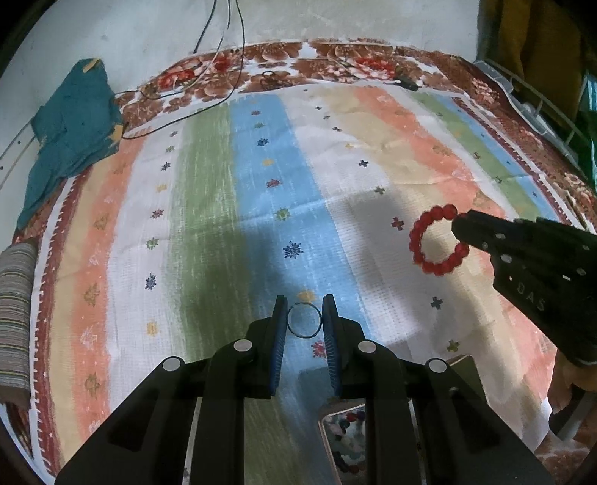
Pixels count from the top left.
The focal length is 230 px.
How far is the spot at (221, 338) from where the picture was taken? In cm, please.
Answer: 22.0 centimetres
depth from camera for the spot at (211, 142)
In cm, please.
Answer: 40.0 centimetres
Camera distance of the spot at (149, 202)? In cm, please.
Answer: 32.5 centimetres
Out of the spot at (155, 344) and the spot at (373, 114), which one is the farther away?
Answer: the spot at (373, 114)
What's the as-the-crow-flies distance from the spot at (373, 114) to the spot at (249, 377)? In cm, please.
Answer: 53.3 centimetres
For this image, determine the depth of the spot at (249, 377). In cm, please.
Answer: 6.7 centimetres
